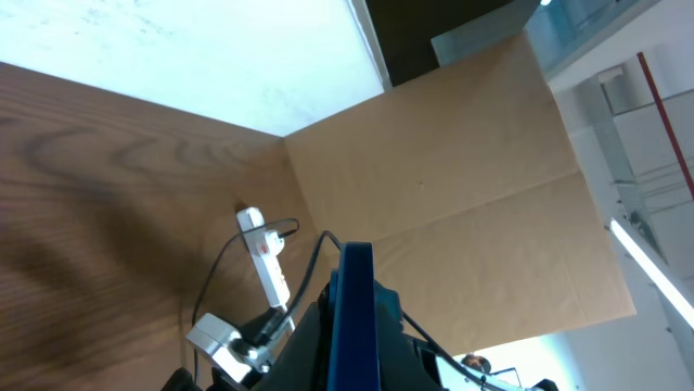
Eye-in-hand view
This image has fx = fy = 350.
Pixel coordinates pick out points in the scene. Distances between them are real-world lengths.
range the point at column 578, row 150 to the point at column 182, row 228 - 344 centimeters.
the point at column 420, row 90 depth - 101 centimeters.
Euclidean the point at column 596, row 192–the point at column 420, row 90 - 286 centimeters.
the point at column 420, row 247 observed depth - 104 centimeters.
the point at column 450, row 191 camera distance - 101 centimeters.
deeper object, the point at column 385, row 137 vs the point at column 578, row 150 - The point at column 578, row 150.
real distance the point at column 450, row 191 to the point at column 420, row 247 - 18 centimeters.
